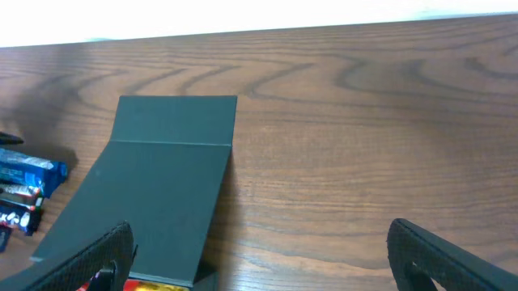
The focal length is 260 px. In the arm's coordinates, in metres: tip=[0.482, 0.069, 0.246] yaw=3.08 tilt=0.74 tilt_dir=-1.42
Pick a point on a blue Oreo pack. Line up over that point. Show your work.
Blue Oreo pack: pixel (26, 170)
Where the gripper would land: (294, 228)
Offset right in the image ≈ -0.378 m
Offset up in the image ≈ 0.075 m
Image right, in the arm's axes = (cos(yaw), sin(yaw)) = (cos(3.08), sin(3.08)) = (-0.998, 0.062)
Image up, in the arm's axes = (-sin(yaw), cos(yaw)) = (-0.062, -0.998)
Move = offset right × image right + offset up × image up = -0.378 × (-0.998, 0.062) + 0.075 × (-0.062, -0.998) = (0.373, -0.098) m
Target = tip + move = (0.482, 0.069) + (0.373, -0.098) = (0.855, -0.029) m
Distance to move = √(0.373² + (-0.098)²) = 0.386 m
Lined up before the move (within 0.02 m)? 0.386 ≥ 0.02, so no
